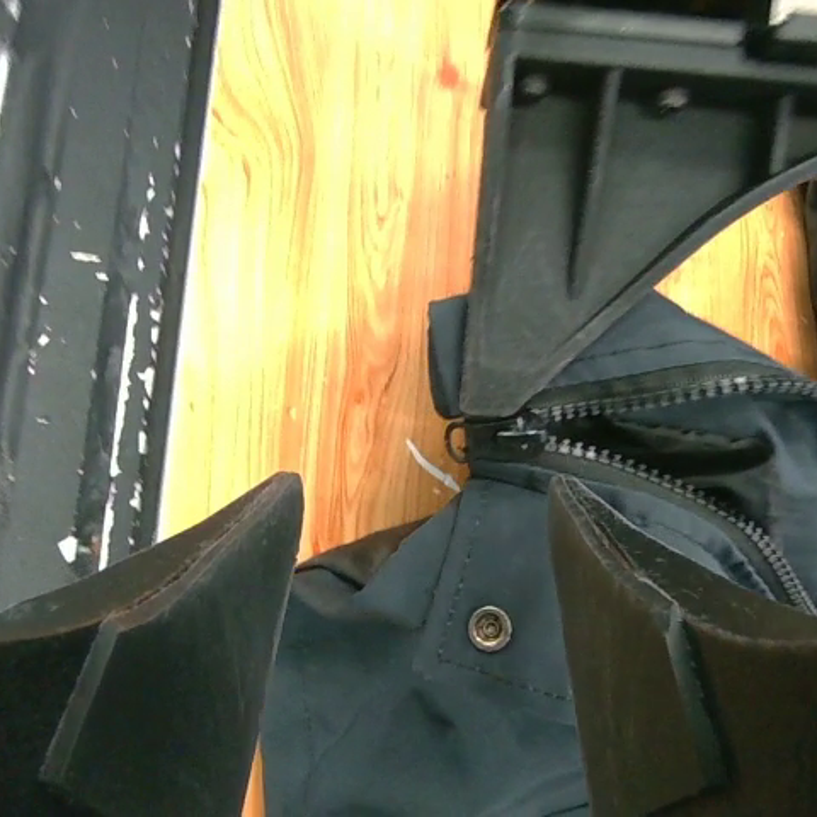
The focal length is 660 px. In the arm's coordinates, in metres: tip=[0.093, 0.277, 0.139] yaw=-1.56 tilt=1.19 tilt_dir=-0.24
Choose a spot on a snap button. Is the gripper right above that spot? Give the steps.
Snap button: at (492, 630)
Where the gripper would land: (262, 526)
Error right in the image ≈ 0.030 m
Error up in the image ≈ -0.031 m
Image right, in the arm's axes = (cos(yaw), sin(yaw)) = (cos(-1.56), sin(-1.56)) = (0.011, -1.000)
Image up, in the arm's axes = (-sin(yaw), cos(yaw)) = (1.000, 0.011)
Move = error right · image right + error up · image up = 0.030 · (0.011, -1.000) + (-0.031) · (1.000, 0.011) = (-0.031, -0.030) m
Goal = tip + move = (0.093, 0.277) + (-0.031, -0.030) = (0.062, 0.247) m
Distance to move = √((-0.031)² + (-0.030)²) = 0.043 m
Lined up (within 0.02 m)? 0.043 ≥ 0.02, so no
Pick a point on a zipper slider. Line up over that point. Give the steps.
Zipper slider: at (502, 434)
Where the gripper would land: (262, 526)
Error right in the image ≈ 0.022 m
Error up in the image ≈ 0.016 m
Image right, in the arm's axes = (cos(yaw), sin(yaw)) = (cos(-1.56), sin(-1.56)) = (0.011, -1.000)
Image up, in the arm's axes = (-sin(yaw), cos(yaw)) = (1.000, 0.011)
Move = error right · image right + error up · image up = 0.022 · (0.011, -1.000) + 0.016 · (1.000, 0.011) = (0.016, -0.022) m
Goal = tip + move = (0.093, 0.277) + (0.016, -0.022) = (0.109, 0.255) m
Distance to move = √(0.016² + (-0.022)²) = 0.027 m
Lined up before the move (within 0.02 m)? 0.027 ≥ 0.02, so no
